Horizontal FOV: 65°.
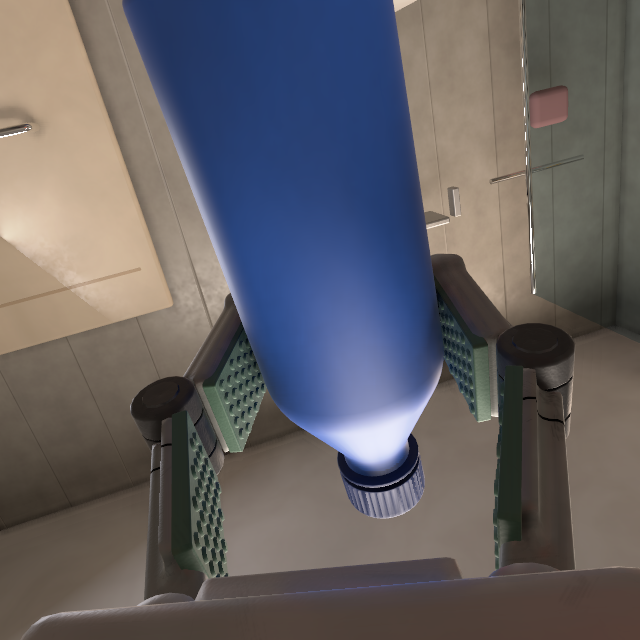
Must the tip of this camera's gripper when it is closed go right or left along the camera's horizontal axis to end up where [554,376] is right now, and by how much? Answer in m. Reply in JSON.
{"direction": "right", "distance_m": 0.040}

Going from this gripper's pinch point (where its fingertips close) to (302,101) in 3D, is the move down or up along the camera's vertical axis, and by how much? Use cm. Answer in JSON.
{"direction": "up", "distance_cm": 3.9}

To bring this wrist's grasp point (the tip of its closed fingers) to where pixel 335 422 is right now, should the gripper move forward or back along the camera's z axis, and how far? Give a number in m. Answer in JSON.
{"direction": "back", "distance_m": 0.028}

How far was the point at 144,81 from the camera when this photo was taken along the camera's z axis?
6.296 feet

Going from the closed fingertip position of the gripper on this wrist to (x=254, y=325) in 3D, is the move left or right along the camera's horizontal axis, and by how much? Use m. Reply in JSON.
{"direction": "left", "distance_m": 0.025}

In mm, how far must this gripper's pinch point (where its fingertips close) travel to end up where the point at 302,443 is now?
2455

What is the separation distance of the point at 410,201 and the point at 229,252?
0.04 m

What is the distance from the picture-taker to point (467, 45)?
7.158 ft

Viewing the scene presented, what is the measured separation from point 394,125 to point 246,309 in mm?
54

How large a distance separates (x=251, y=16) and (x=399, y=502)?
142 mm

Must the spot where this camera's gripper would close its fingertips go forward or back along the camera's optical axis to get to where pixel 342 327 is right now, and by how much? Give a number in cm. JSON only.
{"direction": "back", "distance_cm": 4.3}

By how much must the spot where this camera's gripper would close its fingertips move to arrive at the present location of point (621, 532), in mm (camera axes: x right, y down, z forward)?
(1020, 725, 1564)

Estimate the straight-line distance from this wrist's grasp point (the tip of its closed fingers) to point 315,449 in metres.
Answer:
2.39

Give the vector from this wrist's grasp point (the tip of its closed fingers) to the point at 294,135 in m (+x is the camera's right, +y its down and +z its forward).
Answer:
(-0.013, -0.034, -0.064)

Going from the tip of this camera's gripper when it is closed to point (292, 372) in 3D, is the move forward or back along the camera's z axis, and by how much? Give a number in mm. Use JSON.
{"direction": "back", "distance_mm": 32}

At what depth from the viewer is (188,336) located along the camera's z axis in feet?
7.58

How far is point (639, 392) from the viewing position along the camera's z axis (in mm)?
2358

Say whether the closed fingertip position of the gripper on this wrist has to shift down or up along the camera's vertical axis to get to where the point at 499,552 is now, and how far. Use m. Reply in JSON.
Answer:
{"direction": "down", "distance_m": 0.037}

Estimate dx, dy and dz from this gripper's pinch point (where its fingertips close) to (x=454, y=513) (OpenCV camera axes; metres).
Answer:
(0.509, 0.744, 1.782)

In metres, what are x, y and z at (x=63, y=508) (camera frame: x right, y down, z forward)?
(-1.242, 0.913, 2.444)
